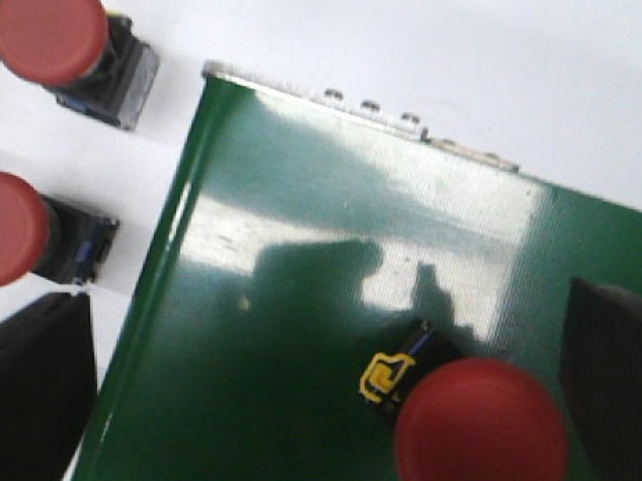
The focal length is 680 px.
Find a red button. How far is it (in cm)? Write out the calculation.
Position in the image: (480, 430)
Opposite edges: (395, 448), (567, 448)
Size in the image = 567 - 395 = 172 px
Real size ≈ 4.2 cm
Depth = focal length * real size / size in the image = 680 * 4.2 / 172 = 16.6 cm
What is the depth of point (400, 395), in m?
0.216
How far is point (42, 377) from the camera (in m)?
0.085
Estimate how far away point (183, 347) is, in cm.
22.2
